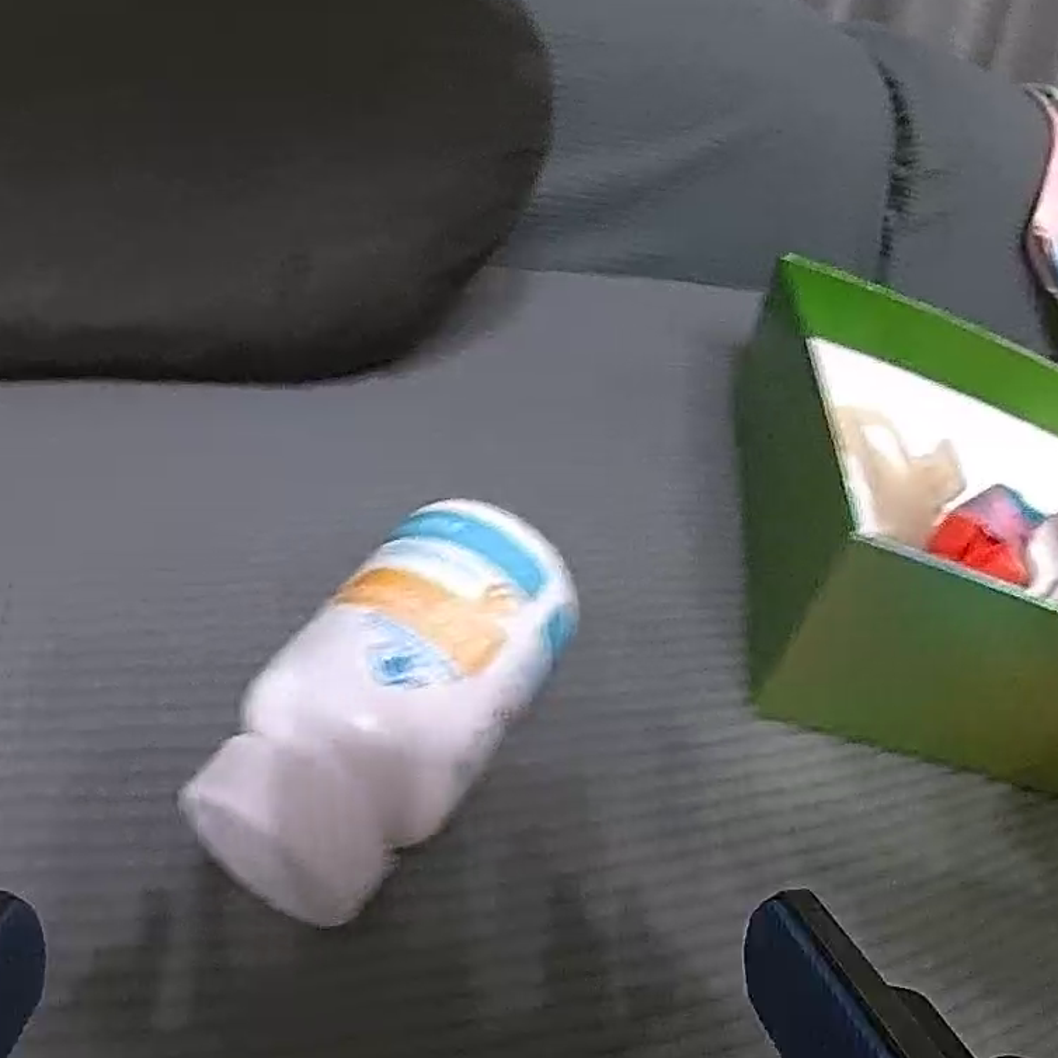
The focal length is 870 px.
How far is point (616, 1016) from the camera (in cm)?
17.5
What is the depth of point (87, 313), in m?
0.288
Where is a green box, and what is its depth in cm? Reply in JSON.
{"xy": [967, 658], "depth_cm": 20.1}
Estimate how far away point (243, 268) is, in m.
0.288
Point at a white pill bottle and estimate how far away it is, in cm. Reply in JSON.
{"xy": [392, 693], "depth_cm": 17.2}
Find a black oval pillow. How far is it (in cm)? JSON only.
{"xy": [97, 139], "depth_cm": 26.9}
